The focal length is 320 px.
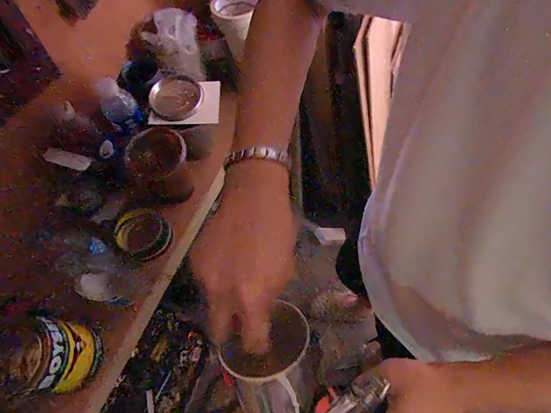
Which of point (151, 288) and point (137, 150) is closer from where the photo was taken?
point (137, 150)

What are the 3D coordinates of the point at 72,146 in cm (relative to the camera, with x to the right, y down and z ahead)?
(-30.7, -9.0, 47.9)

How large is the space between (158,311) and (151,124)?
34.4 cm

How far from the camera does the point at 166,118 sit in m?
0.55

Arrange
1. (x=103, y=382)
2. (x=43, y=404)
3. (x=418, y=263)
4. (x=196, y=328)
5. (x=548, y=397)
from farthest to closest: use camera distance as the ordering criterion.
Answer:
(x=548, y=397) → (x=196, y=328) → (x=103, y=382) → (x=43, y=404) → (x=418, y=263)

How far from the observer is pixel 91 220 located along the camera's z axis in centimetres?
52.4

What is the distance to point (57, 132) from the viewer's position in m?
0.46

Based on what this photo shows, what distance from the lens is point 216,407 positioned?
0.59 metres

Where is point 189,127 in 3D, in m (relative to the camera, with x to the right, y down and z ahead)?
(-0.147, -0.135, 0.543)

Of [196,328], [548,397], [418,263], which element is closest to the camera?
[418,263]

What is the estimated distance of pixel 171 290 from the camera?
61.4 centimetres

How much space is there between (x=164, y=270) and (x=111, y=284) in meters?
0.09

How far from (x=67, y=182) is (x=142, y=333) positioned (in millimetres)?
298

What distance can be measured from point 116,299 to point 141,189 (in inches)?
7.93

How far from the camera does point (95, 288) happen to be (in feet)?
1.78

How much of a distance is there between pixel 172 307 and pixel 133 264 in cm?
11.3

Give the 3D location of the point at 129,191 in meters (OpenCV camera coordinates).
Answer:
(-0.250, -0.026, 0.542)

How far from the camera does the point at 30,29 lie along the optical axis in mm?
367

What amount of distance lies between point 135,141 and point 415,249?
439 millimetres

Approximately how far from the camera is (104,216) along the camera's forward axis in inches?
20.97

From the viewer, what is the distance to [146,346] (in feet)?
1.93

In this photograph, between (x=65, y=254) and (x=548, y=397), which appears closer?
(x=65, y=254)
